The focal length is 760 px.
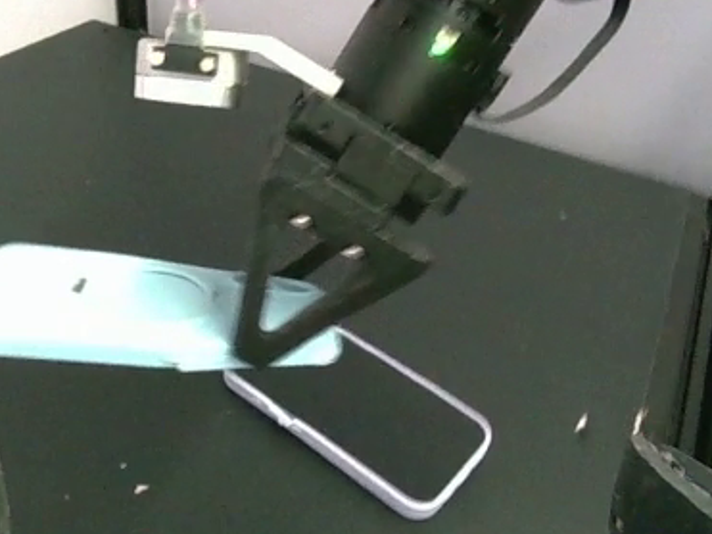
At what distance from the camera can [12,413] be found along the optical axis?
412 millimetres

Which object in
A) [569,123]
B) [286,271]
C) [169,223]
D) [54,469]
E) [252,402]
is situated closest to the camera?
[286,271]

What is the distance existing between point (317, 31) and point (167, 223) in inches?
14.94

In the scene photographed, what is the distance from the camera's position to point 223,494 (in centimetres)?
39.0

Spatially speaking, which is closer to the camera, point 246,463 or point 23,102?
point 246,463

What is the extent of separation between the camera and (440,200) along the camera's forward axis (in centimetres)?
26.4

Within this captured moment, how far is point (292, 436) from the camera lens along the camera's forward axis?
0.425 metres

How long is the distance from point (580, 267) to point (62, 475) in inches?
15.46

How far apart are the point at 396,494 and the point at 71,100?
0.517m

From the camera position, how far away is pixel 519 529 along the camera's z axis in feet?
1.305

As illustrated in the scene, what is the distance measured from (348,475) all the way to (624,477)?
0.324 m

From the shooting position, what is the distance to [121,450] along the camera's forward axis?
404 millimetres

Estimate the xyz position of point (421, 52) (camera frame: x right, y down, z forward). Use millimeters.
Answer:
(23, -78, 272)

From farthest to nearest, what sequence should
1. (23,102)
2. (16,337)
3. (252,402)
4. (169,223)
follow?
(23,102) > (169,223) > (252,402) > (16,337)

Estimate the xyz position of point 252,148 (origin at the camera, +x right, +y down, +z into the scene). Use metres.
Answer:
(-0.094, -0.107, 0.671)

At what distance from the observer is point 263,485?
1.305 feet

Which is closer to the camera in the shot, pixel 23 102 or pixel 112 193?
pixel 112 193

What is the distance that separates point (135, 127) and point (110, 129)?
0.074 ft

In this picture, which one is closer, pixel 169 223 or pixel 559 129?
pixel 169 223

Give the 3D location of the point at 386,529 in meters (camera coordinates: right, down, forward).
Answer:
(0.015, 0.131, 0.387)

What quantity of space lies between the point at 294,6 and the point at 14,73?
1.037 feet

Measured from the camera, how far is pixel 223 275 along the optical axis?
335 mm

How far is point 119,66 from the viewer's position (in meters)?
0.785
